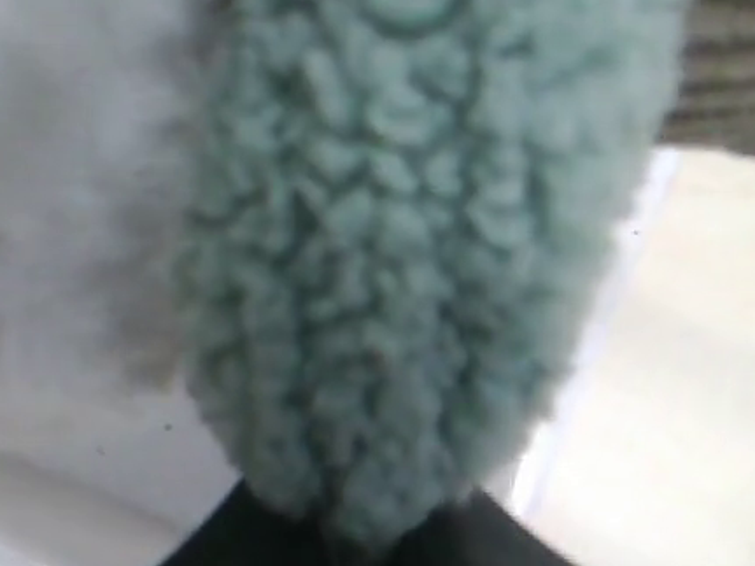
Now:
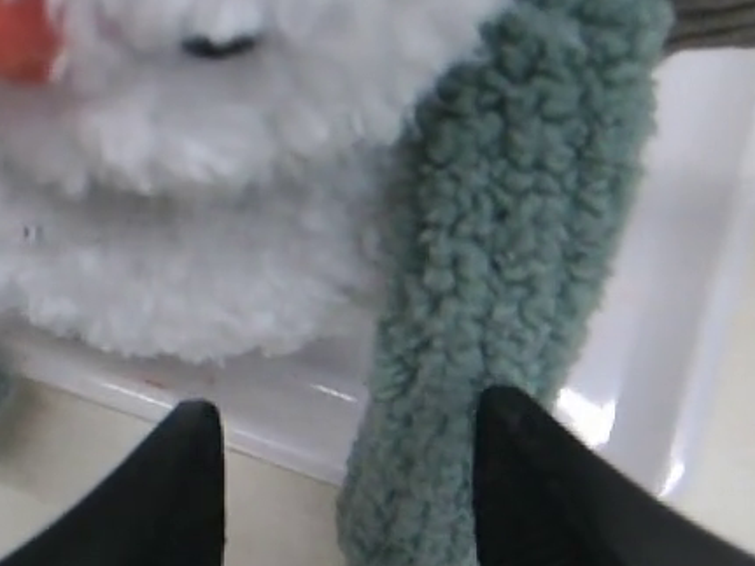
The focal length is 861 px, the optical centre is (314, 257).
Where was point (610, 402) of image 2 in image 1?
hidden
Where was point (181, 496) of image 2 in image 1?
on the gripper
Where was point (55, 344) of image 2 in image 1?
out of view
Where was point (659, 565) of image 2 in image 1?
on the gripper
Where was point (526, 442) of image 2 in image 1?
on the gripper
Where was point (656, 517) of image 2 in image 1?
on the gripper
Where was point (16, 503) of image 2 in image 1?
out of view
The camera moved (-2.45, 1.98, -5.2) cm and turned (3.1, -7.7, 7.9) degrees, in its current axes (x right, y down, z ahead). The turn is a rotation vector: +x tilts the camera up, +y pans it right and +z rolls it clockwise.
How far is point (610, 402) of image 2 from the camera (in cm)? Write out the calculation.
Same point in image 1: hidden, so can't triangulate
Depth: about 21.4 cm
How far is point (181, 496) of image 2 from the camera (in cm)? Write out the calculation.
Same point in image 1: it moves with the camera, so can't triangulate
Depth: about 9.2 cm
